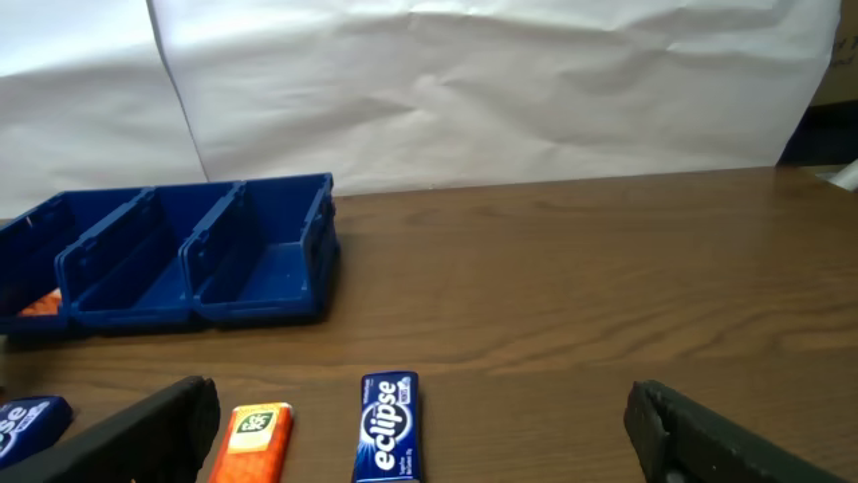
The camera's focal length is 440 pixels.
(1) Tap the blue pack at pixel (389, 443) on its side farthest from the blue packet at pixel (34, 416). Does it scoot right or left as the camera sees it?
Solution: left
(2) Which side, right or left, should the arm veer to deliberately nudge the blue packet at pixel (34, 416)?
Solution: left
